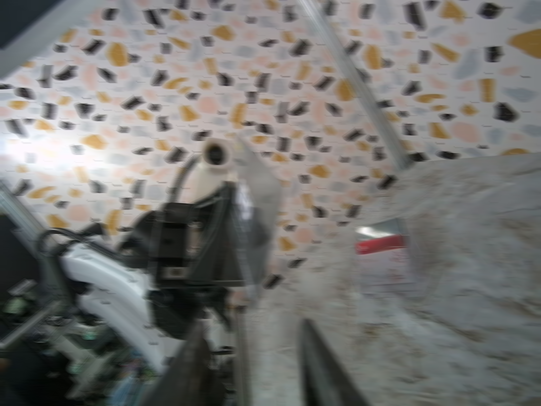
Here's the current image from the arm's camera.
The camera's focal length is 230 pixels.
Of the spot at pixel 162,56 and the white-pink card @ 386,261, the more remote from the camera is the spot at pixel 162,56.
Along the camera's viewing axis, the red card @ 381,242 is 45.2 cm out.
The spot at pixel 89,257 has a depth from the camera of 32.8 cm.
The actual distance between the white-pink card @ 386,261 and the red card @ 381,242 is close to 3.8 cm.
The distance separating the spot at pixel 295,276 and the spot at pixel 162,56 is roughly 73.4 cm.
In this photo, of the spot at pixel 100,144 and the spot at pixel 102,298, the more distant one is the spot at pixel 100,144.
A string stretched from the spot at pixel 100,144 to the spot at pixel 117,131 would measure 6.5 cm.
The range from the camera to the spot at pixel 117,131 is 65.7 cm.
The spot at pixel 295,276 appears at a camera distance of 66.5 cm.
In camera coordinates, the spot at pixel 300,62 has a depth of 72.5 cm.
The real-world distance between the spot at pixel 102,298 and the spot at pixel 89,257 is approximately 8.4 cm.
